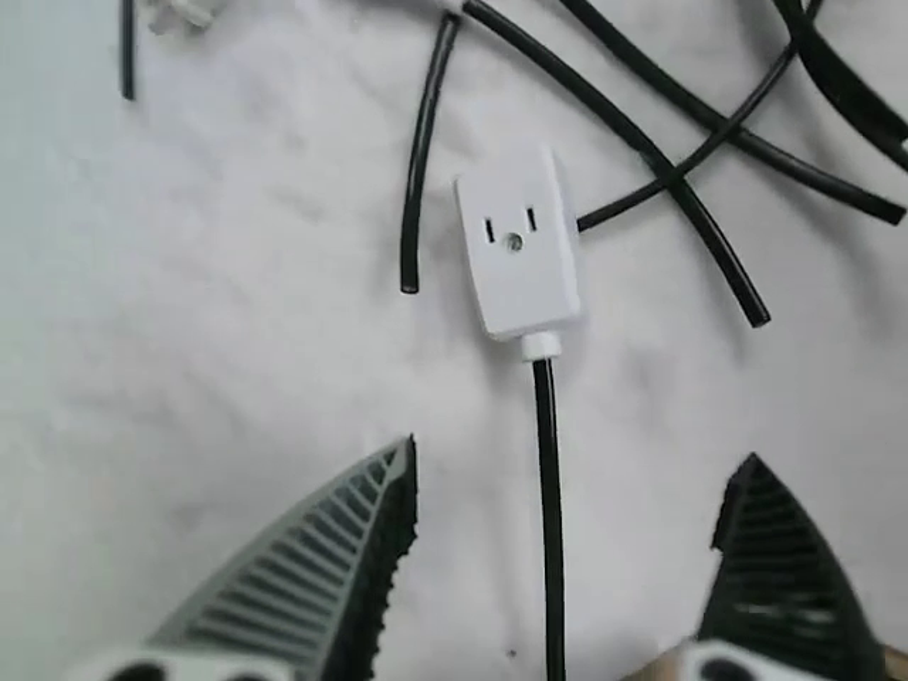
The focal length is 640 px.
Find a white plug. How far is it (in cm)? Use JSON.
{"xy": [518, 219], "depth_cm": 17.5}
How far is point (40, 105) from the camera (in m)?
0.23
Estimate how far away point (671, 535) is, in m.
0.19
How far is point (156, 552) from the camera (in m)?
0.23
